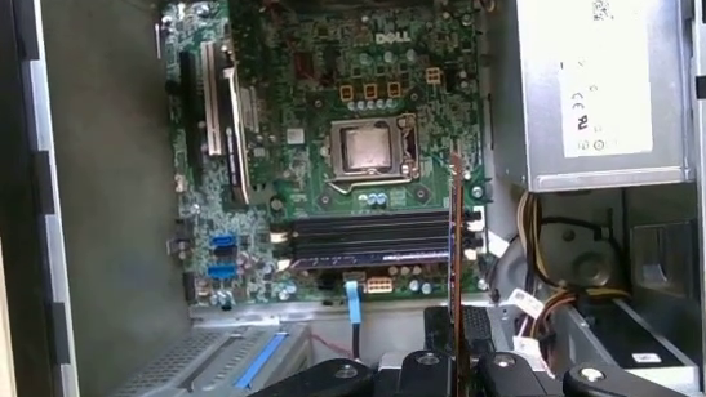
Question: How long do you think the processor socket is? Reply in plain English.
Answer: Physically, the processor socket is about 0.067 m in length.

